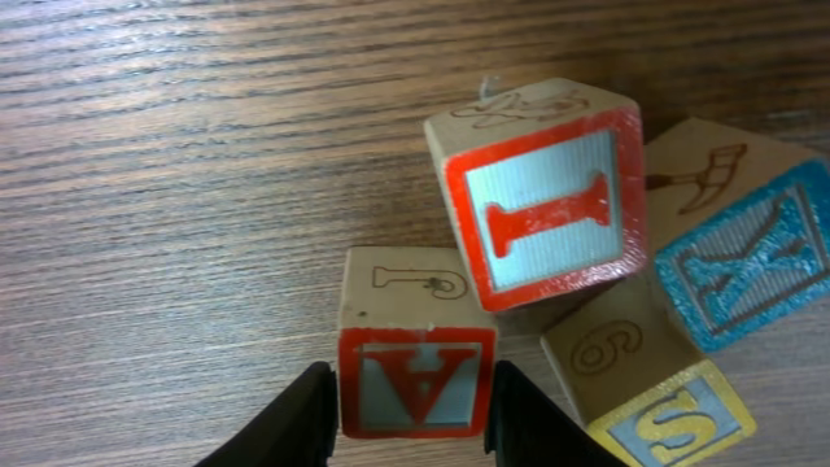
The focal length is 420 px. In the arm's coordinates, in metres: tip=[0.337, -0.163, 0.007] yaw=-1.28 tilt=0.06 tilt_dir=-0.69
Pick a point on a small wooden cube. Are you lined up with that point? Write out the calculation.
Small wooden cube: at (537, 148)
Spot straight below the gripper: (411, 383)
Gap right in the image ≈ 0.018 m
Gap up in the image ≈ 0.056 m
Image right, in the arm's axes = (cos(yaw), sin(yaw)) = (cos(-1.28), sin(-1.28)) = (0.287, -0.958)
Image up, in the arm's axes = (-sin(yaw), cos(yaw)) = (0.958, 0.287)
Move = gap right × image right + gap up × image up = 0.018 × (0.287, -0.958) + 0.056 × (0.958, 0.287) = (0.059, -0.001) m
Goal = tip + move = (0.337, -0.163) + (0.059, -0.001) = (0.396, -0.164) m
Distance to move = √(0.059² + (-0.001)²) = 0.059 m
Lined up (within 0.02 m)? 0.059 ≥ 0.02, so no
